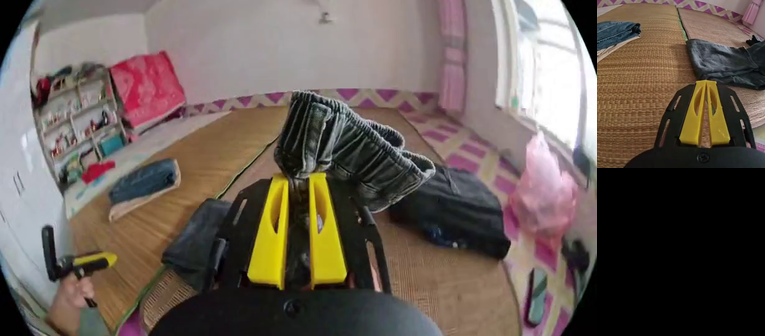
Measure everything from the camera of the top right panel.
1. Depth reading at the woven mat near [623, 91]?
Estimated at 36.7 cm.
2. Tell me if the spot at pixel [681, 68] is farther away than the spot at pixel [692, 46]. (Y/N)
N
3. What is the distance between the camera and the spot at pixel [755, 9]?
Estimated at 177.0 cm.
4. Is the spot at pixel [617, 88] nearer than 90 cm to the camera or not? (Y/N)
Y
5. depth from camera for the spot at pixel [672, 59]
Maybe 54.2 cm.
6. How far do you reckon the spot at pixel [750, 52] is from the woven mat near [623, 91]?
About 90.0 cm.
